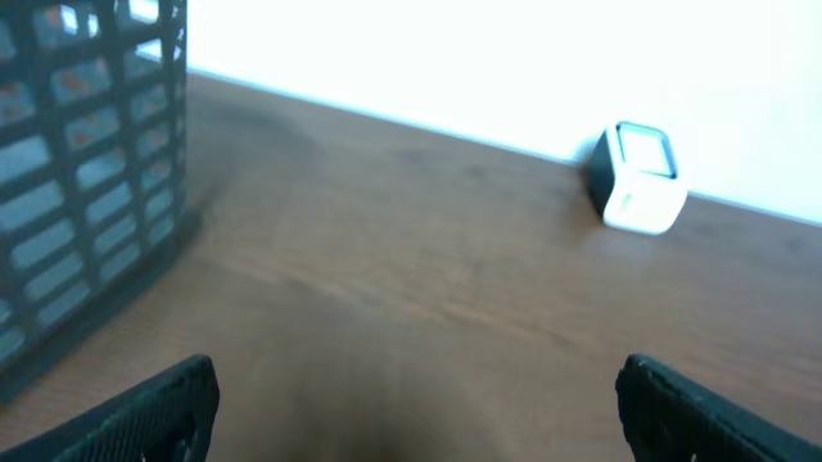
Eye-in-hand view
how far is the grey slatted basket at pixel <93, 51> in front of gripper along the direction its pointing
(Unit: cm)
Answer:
12.3 cm
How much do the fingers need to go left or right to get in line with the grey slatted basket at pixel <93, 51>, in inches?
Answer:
5.4 in to the left
